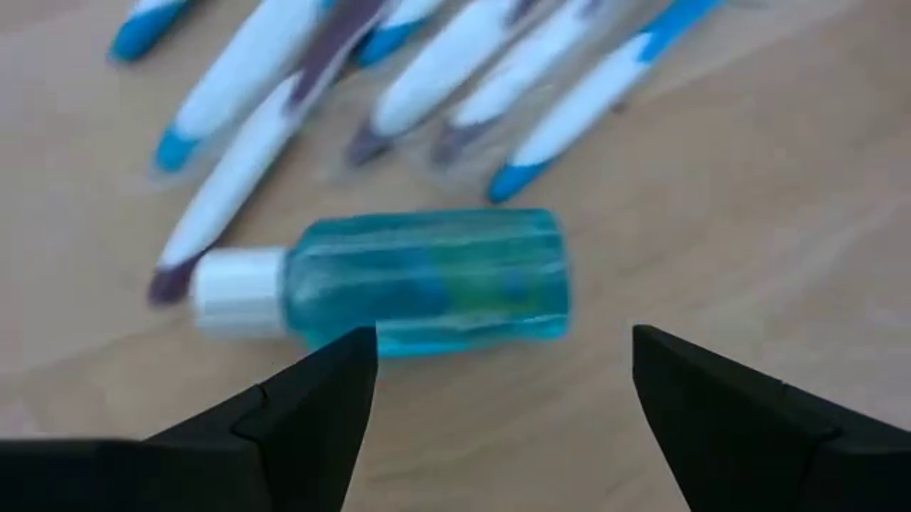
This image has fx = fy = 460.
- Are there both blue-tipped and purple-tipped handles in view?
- Yes, both.
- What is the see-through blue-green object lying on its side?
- A small bottle
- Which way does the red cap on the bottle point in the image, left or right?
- Left, but the cap is white.
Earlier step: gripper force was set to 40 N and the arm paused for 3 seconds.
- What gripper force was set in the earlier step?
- 40 N
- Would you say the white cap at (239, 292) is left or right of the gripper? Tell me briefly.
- Left, no doubt.
